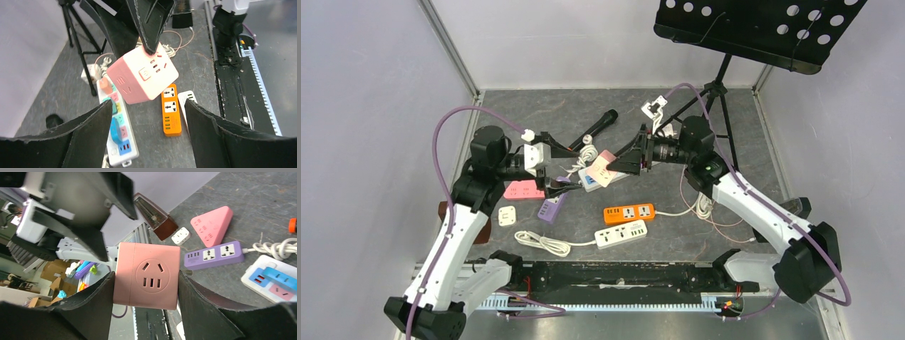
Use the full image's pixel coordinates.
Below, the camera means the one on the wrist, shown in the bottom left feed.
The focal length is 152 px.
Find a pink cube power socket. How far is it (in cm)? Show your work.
Position in the image: (146, 276)
Edges: (144, 307), (149, 244)
Span in the image = sqrt((149 - 144)^2 + (307 - 244)^2) = 63 px
Real span: about 5.6 cm
Depth = focal length * real span / span in the image = 152 * 5.6 / 63 = 13.5 cm
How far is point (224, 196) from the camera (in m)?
0.529
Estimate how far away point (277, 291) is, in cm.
29.2
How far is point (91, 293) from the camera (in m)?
0.089
